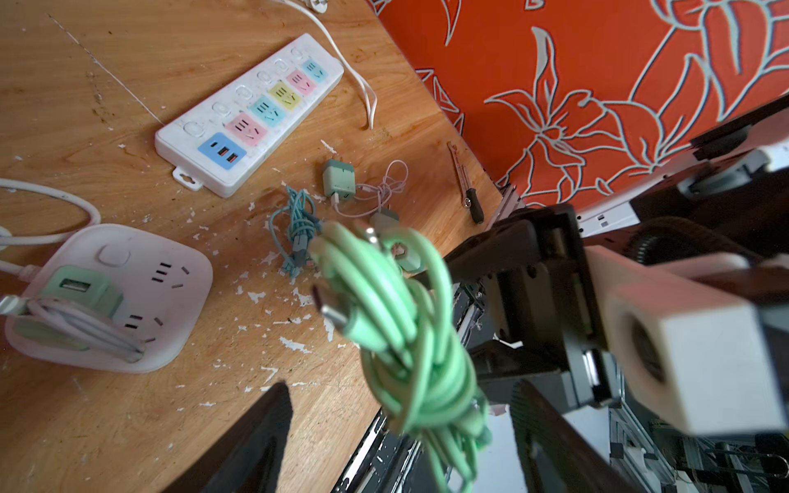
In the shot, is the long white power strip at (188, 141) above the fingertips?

Yes.

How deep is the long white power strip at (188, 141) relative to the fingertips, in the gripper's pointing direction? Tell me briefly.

9.2 in ahead.

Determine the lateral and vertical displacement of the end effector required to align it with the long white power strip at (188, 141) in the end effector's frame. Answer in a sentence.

Move 8.4 in to the left and 1.7 in up to align with the long white power strip at (188, 141).

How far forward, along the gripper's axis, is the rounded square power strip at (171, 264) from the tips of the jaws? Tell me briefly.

I'd say 5.7 in.

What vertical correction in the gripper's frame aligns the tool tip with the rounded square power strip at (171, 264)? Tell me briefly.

It's 1.5 in down.

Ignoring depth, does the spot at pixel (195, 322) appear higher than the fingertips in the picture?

Yes.

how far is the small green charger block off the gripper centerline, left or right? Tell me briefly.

That's 3.2 in to the left.

